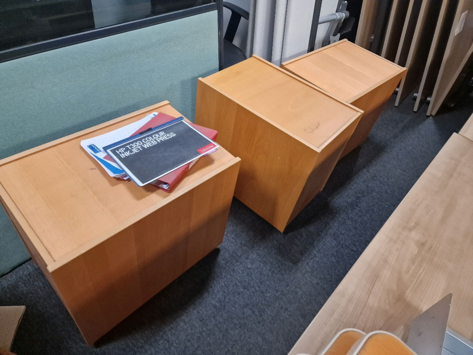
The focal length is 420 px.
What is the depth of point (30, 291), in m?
1.35
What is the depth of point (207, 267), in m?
1.47
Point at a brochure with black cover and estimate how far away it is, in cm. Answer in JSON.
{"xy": [160, 150], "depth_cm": 113.5}
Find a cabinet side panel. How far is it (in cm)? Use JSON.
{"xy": [144, 256], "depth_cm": 114.0}
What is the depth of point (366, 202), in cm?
179.1
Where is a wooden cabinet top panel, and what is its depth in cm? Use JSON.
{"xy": [284, 101], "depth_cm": 148.2}
